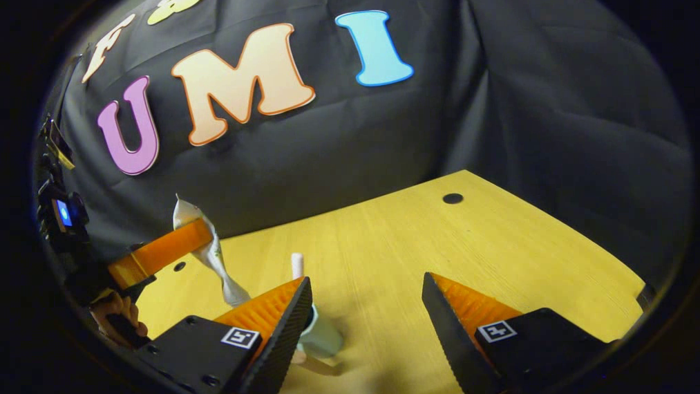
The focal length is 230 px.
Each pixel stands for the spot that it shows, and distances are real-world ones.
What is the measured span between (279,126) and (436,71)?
479 millimetres

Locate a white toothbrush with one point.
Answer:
[297,265]

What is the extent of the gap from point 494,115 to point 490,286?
0.63 metres

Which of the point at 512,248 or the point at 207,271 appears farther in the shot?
the point at 207,271

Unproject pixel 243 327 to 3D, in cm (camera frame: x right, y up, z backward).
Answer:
(-5.3, -7.3, -8.1)

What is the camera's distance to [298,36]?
1.377 feet

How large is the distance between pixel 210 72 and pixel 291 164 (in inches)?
15.02

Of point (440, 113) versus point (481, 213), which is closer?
point (481, 213)

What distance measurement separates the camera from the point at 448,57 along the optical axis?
494 mm

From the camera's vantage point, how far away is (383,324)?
0.25 metres

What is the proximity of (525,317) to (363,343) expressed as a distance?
235 millimetres

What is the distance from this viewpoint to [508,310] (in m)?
0.08

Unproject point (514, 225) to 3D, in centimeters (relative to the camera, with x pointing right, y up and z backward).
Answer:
(30.6, -6.6, -32.9)

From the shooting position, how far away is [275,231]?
58.2 centimetres

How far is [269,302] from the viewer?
0.11 metres

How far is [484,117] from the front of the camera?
578 mm

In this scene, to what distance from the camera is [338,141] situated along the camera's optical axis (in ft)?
1.81

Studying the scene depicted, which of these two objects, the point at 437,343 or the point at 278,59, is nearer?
the point at 437,343

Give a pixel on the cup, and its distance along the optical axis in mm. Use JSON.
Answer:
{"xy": [322, 339], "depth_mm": 202}
